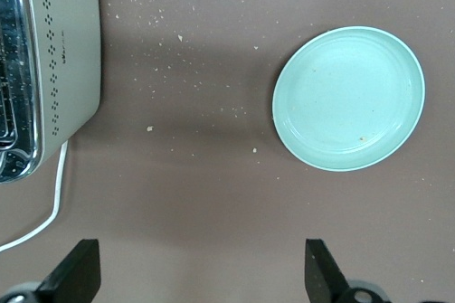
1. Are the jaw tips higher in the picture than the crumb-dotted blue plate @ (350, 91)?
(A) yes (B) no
B
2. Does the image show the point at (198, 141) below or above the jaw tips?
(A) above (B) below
A
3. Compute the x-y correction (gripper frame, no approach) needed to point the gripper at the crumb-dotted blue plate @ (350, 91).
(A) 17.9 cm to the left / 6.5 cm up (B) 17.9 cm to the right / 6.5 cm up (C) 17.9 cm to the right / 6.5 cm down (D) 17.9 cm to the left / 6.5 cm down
B
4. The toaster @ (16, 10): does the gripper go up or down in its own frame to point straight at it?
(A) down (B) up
B
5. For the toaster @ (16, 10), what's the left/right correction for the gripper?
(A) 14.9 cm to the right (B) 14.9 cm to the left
B
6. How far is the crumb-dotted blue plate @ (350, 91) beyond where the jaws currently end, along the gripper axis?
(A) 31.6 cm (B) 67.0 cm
A
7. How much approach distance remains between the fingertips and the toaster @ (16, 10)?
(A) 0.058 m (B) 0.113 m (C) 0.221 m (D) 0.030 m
B
